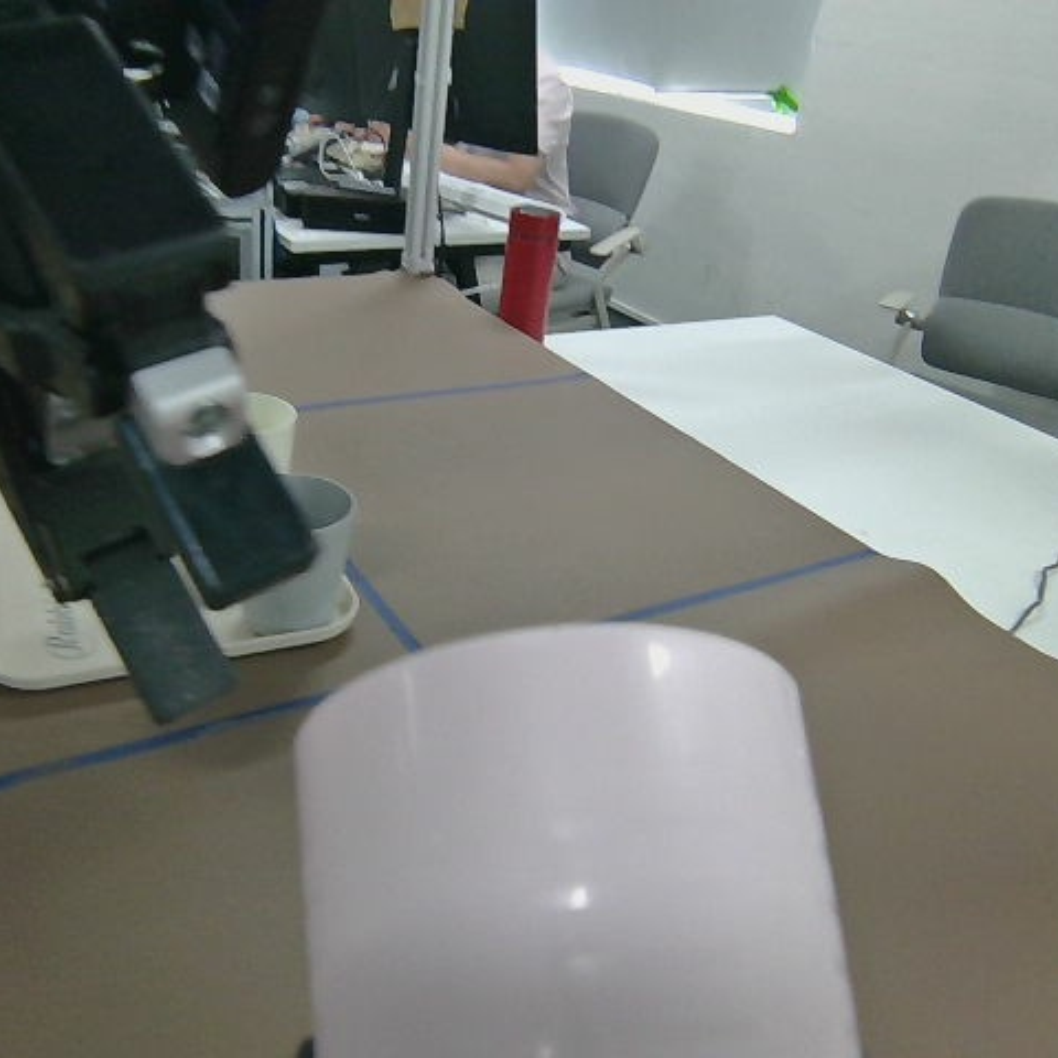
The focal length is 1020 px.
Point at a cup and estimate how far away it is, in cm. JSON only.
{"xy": [563, 836], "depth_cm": 10.9}
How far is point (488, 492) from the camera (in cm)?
83.5
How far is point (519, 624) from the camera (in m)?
0.67
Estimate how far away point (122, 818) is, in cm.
49.0
